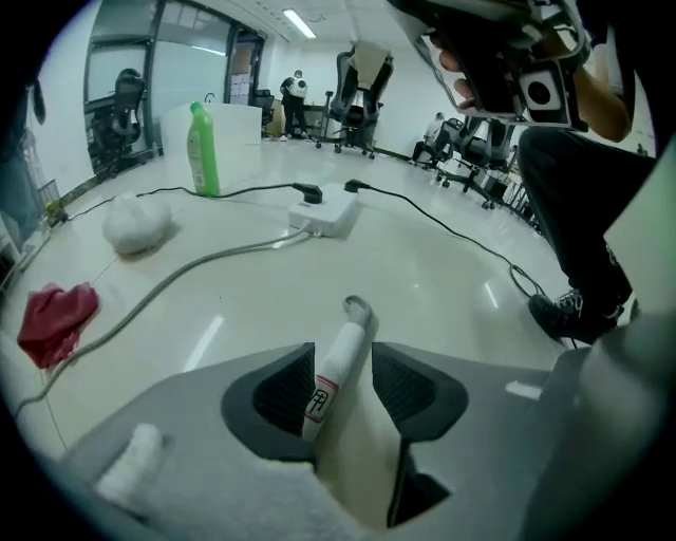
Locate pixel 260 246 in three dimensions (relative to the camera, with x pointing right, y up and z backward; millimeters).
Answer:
(-121, 29, -224)

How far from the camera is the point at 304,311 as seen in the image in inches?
6.62

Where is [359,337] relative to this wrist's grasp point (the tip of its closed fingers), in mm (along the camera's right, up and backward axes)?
(10, -15, -32)

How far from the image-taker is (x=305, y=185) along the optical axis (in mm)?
285

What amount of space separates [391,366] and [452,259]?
304 mm

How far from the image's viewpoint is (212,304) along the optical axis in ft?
0.487

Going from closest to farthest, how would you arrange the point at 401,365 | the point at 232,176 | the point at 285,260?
the point at 401,365
the point at 285,260
the point at 232,176

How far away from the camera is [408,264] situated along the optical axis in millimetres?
255

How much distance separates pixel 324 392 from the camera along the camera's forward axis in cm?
11.4

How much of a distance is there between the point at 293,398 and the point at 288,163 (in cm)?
82.9

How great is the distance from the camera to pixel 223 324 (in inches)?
5.40

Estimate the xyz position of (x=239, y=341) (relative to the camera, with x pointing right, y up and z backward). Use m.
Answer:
(-0.098, -0.074, -0.130)

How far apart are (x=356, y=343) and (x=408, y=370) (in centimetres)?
8.0

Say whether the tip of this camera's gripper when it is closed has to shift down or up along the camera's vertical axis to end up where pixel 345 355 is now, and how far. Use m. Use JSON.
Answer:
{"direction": "down", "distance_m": 0.025}

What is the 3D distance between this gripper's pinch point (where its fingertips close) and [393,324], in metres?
0.084

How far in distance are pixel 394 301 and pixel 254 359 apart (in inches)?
6.69

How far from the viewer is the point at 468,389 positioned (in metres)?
0.041

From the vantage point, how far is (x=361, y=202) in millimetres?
410

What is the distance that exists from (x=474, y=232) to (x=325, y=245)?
54.1 centimetres

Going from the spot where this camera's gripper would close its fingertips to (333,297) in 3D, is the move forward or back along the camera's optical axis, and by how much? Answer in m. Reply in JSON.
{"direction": "forward", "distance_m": 0.077}

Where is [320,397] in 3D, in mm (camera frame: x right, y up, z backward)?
(-17, -111, -110)

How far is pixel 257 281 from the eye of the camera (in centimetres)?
18.2

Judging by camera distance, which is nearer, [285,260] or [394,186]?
[285,260]

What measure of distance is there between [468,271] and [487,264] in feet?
0.365

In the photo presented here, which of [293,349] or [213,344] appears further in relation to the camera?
[213,344]

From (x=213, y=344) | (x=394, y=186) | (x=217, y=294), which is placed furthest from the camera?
(x=394, y=186)

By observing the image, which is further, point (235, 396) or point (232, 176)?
point (232, 176)
